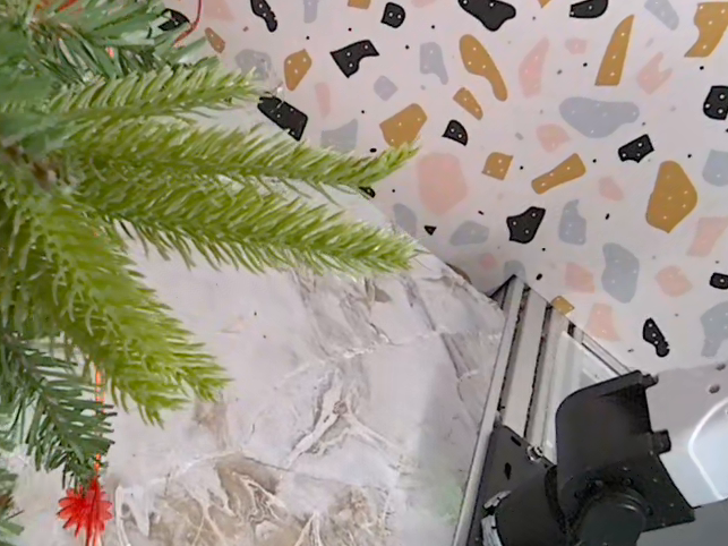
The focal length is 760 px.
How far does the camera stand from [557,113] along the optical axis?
74.5 cm

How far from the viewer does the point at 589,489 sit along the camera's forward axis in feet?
1.609

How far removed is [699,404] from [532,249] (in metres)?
0.352

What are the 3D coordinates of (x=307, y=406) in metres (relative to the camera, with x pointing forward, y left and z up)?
(0.539, 0.044, -0.090)

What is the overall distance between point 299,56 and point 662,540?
1.755ft

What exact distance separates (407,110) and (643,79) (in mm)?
209

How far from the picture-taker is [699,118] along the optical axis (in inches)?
28.65

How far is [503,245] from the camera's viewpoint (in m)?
0.813

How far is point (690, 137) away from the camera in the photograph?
0.735m

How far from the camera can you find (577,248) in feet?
2.620

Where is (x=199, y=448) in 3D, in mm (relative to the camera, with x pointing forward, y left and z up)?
(463, 105, -104)

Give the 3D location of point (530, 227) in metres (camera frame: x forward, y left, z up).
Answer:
(0.800, -0.160, 0.040)

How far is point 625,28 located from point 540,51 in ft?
0.227

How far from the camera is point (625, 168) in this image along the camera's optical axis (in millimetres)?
757

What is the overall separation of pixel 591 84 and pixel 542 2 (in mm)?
82

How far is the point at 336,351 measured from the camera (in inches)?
23.35

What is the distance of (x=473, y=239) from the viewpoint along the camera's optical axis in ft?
2.687
